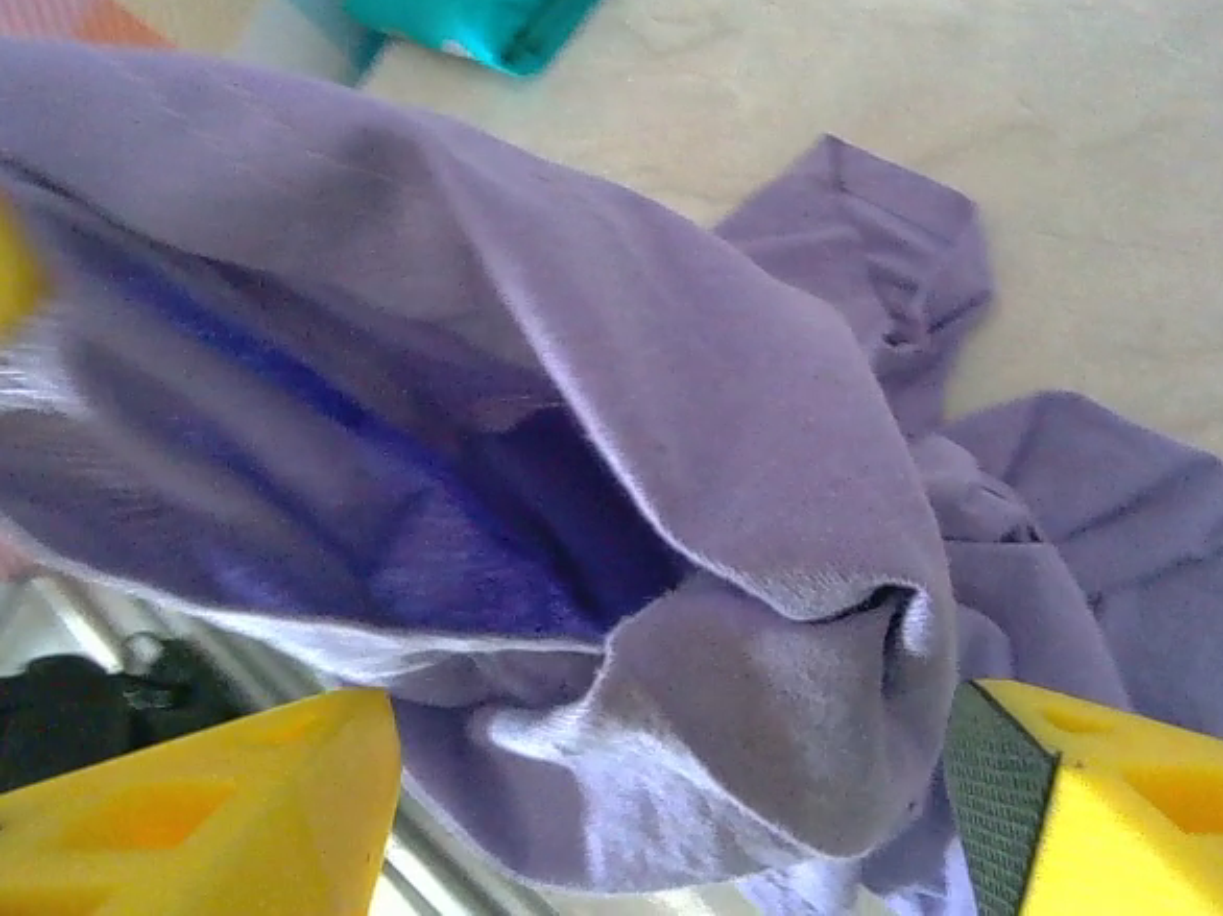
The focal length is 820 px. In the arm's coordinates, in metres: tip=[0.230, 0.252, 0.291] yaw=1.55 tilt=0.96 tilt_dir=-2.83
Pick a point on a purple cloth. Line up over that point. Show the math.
Purple cloth: at (850, 556)
Where the gripper would land: (671, 727)
Offset right in the image ~ 0.023 m
Offset up in the image ~ 0.016 m
Image right, in the arm's axes = (cos(yaw), sin(yaw)) = (cos(1.55), sin(1.55)) = (0.021, 1.000)
Image up, in the arm's axes = (-sin(yaw), cos(yaw)) = (-1.000, 0.021)
Move = offset right * image right + offset up * image up = 0.023 * (0.021, 1.000) + 0.016 * (-1.000, 0.021) = (-0.016, 0.023) m
Target = tip + move = (0.230, 0.252) + (-0.016, 0.023) = (0.214, 0.275) m
Distance to move = sqrt((-0.016)**2 + 0.023**2) = 0.028 m
Lined up already (within 0.02 m)? 0.028 >= 0.02, so no
